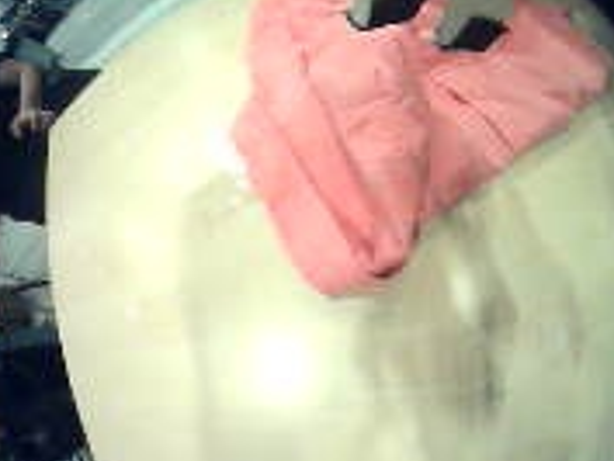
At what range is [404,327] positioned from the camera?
0.170m

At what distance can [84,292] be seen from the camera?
0.241 metres

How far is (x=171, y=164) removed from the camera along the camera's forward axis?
0.241 meters

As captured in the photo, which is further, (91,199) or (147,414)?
(91,199)

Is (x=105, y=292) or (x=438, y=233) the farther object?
(x=105, y=292)

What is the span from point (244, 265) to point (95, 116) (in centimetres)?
34.3

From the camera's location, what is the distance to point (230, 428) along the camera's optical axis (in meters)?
0.172

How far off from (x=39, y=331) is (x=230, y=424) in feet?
3.581

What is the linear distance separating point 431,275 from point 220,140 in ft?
0.672

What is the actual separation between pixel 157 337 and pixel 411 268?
22.8 cm

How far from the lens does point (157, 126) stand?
0.258 meters

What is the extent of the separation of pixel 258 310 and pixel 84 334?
24.8 centimetres

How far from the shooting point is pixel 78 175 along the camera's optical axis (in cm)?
28.6

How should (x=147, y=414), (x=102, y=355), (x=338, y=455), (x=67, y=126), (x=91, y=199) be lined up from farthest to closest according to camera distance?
1. (x=67, y=126)
2. (x=91, y=199)
3. (x=102, y=355)
4. (x=147, y=414)
5. (x=338, y=455)

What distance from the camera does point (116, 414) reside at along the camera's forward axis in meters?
0.196

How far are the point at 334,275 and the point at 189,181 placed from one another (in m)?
0.165

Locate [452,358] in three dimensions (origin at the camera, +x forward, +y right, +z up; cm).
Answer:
(15.9, 10.6, -8.0)

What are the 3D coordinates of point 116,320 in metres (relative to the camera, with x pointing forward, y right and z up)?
(0.221, -0.207, -0.088)

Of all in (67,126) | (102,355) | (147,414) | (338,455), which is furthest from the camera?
(67,126)

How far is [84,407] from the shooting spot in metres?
0.208

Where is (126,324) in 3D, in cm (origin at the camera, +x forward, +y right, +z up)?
(21.7, -18.9, -9.0)

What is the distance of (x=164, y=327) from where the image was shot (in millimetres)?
205

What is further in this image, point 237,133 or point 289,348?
point 237,133
